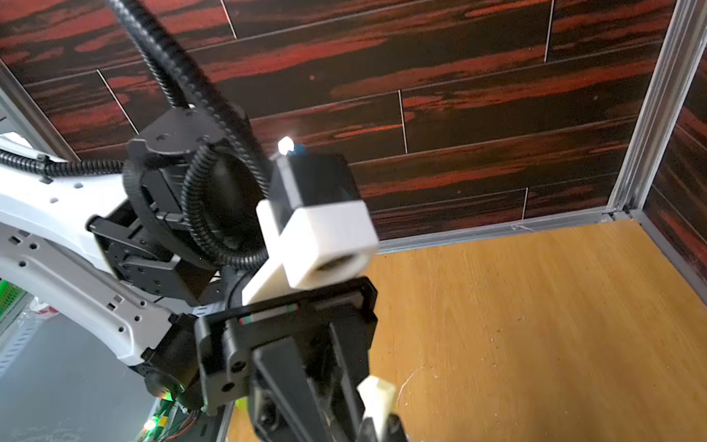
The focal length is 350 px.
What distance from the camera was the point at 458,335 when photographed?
52.6 cm

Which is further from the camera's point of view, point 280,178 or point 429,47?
point 429,47

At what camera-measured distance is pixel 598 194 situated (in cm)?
67.7

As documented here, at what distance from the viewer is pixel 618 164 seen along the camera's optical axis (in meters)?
0.634

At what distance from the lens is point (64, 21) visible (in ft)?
1.781

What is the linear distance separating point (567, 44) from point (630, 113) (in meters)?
0.179

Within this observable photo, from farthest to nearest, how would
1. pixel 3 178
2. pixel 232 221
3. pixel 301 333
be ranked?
pixel 3 178
pixel 232 221
pixel 301 333

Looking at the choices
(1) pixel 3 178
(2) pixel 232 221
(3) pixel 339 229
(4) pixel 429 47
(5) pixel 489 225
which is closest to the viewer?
(3) pixel 339 229

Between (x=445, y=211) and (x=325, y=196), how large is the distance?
0.619m

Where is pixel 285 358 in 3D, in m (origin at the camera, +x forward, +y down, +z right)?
(0.169, 0.062, -0.032)

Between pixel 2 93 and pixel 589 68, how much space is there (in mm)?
910

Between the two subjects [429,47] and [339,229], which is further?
[429,47]

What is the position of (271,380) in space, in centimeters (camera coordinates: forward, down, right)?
(16.2, 6.9, -3.7)

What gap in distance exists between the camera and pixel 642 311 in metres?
0.483

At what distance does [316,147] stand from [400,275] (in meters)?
0.266

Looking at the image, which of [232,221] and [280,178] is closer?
[280,178]

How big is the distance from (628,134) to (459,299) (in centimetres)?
41.3

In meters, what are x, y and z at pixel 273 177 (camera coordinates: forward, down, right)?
(0.142, -0.016, -0.031)

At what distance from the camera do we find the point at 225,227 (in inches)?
8.79

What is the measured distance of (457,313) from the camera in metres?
0.555

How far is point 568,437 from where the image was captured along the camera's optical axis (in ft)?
1.302

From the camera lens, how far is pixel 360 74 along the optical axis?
563 millimetres

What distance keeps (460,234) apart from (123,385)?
2.144 ft
